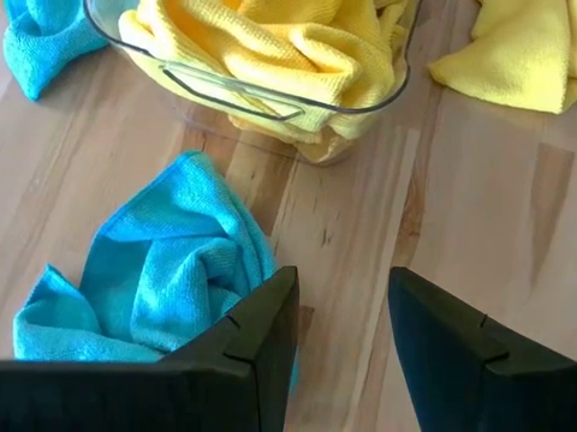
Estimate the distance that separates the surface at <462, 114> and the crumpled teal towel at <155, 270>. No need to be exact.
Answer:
255 mm
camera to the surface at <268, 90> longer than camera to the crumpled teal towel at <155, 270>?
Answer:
No
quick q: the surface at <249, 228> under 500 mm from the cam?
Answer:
Yes
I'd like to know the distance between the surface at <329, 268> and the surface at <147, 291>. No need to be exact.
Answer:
120 mm
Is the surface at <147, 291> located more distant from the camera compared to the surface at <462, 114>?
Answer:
No
